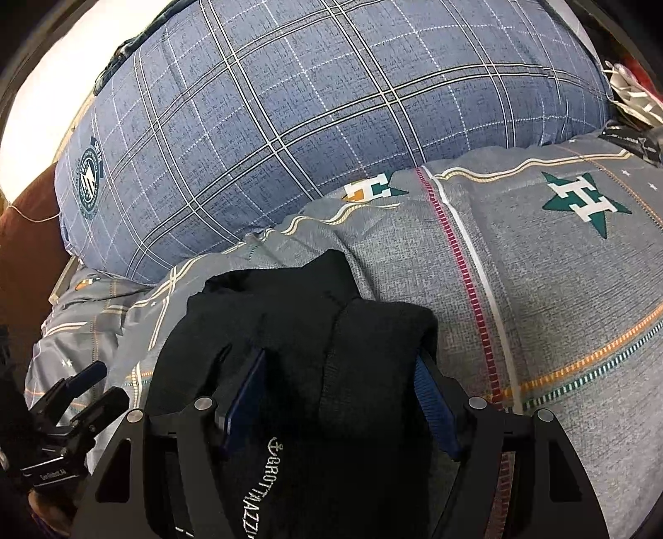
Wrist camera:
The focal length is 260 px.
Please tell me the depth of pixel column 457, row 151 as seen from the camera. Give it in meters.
0.287 meters

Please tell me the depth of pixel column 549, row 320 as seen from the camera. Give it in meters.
0.110 meters

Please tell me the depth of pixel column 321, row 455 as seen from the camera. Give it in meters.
0.100 meters

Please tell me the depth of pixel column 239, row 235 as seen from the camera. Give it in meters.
0.377 meters

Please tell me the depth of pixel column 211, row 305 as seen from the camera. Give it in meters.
0.174 meters

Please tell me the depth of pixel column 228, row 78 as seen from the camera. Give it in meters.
0.238 meters

